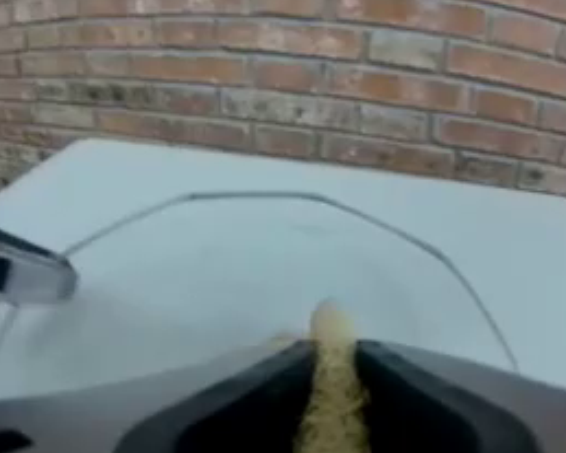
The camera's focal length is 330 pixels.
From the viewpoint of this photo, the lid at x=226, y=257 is 13.0 in away.
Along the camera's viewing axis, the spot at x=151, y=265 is 12.7 in out.
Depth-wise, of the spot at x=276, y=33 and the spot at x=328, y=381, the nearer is the spot at x=328, y=381.
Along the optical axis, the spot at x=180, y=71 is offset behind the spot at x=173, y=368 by 11.8 in.
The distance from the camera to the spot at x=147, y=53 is 21.1 in.
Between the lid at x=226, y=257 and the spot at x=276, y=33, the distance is 13.9 in.
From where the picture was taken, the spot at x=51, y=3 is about 20.4 in away.
